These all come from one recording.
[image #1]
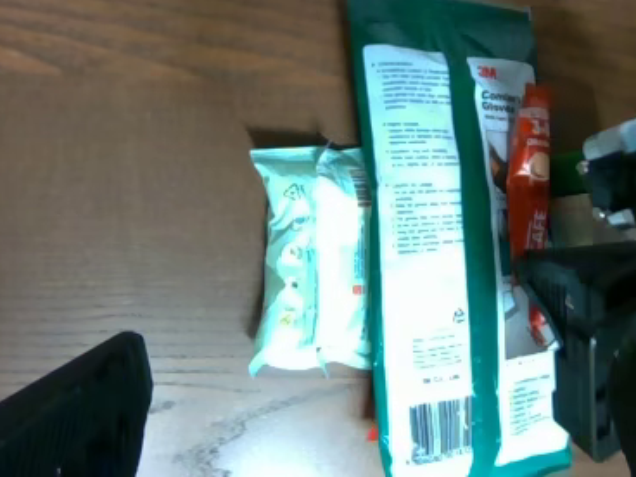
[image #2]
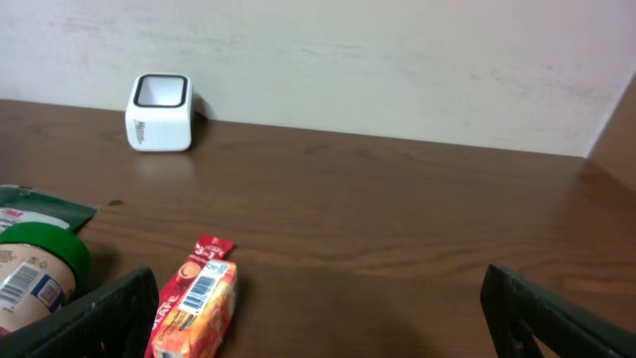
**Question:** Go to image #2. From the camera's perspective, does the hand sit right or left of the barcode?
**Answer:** right

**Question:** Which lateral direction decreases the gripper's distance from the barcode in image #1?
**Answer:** right

